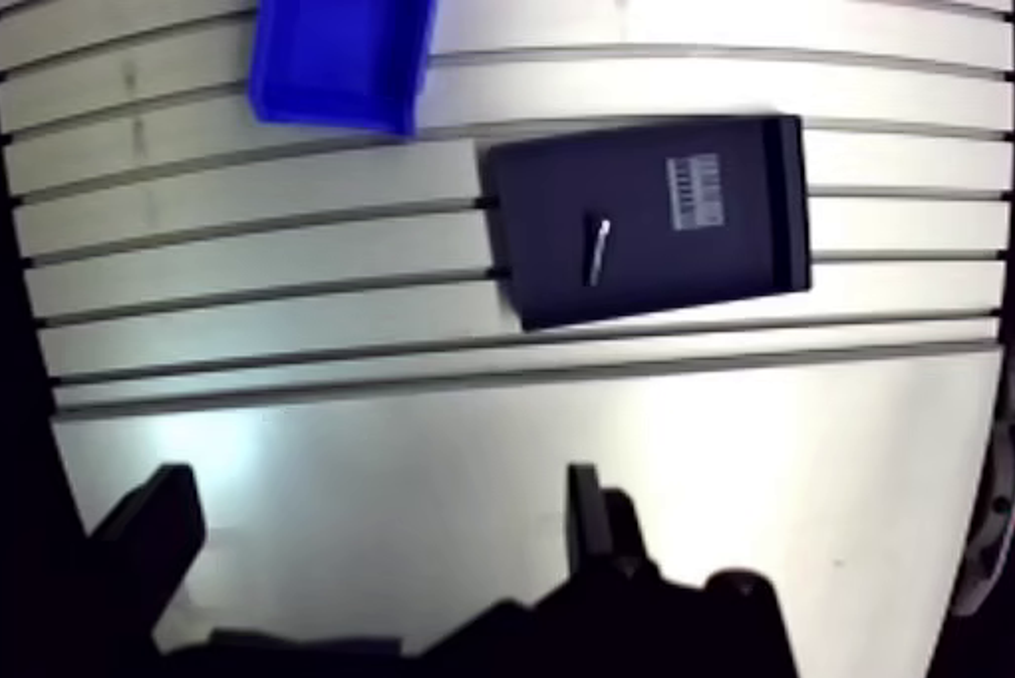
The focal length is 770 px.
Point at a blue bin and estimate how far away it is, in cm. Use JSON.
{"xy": [338, 48], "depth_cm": 46.0}
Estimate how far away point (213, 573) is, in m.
0.595
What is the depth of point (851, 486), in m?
0.590
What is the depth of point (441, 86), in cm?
47.5
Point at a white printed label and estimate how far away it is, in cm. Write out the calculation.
Pixel: (696, 169)
Edges: (692, 156), (699, 228)
Apparent size = √((699 - 692)² + (228 - 156)²) = 72 px
Physical size ≈ 5.0 cm
Depth = focal length · physical size / apparent size = 770 · 5.0 / 72 = 53.5 cm
